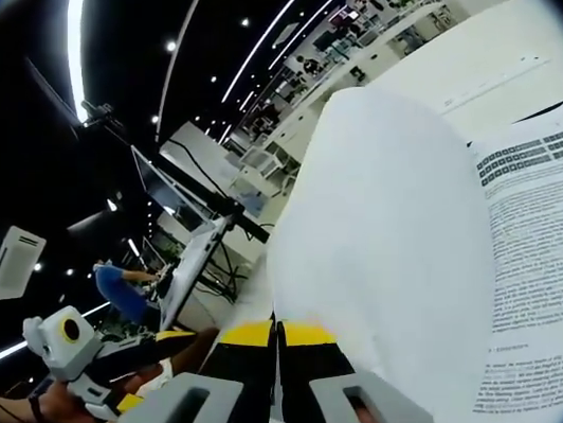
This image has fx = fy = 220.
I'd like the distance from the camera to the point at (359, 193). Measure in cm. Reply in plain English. Looks like 34.6 cm.
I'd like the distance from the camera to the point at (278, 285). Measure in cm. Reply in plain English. Looks like 36.4 cm.
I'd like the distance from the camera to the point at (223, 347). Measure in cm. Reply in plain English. Looks like 7.7 cm.
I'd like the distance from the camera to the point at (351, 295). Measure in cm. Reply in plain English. Looks like 21.8 cm.
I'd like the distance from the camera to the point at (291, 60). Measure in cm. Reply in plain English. Looks like 475.2 cm.
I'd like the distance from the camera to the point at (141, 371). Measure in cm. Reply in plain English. Looks like 16.8 cm.
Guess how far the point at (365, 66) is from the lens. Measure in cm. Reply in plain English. It's about 170.4 cm away.
